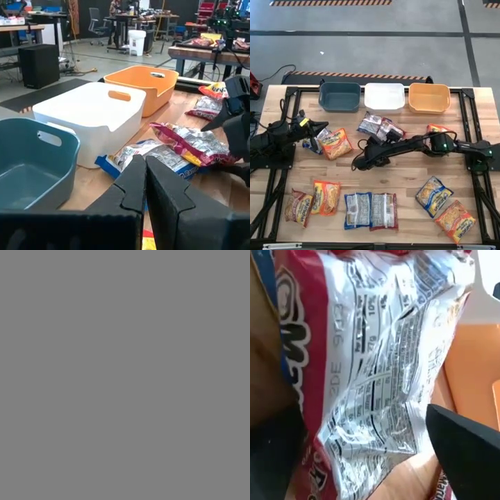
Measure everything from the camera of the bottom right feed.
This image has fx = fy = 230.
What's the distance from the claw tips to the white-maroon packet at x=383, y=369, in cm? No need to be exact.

Something like 4 cm.

